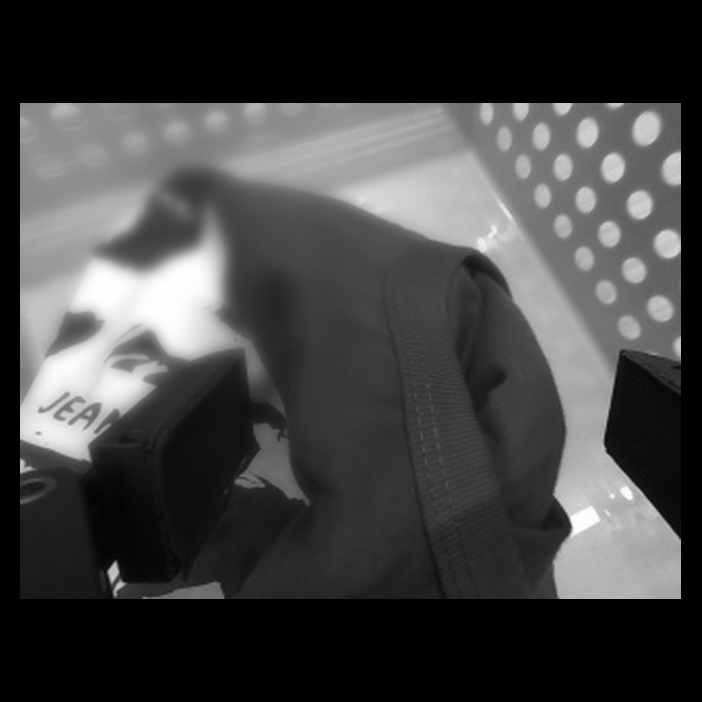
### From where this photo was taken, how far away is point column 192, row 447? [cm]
7.3 cm.

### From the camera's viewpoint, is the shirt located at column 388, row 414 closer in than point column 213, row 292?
Yes.

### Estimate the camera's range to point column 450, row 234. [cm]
18.6 cm.

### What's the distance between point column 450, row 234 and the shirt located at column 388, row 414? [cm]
12.3 cm.

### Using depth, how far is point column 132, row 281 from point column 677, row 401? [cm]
14.5 cm.

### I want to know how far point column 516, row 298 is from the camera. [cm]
17.6 cm.

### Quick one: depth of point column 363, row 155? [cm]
19.8 cm.

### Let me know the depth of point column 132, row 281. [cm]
14.3 cm.

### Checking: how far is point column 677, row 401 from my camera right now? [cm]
7.1 cm.

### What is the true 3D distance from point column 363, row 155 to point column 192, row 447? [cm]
16.4 cm.

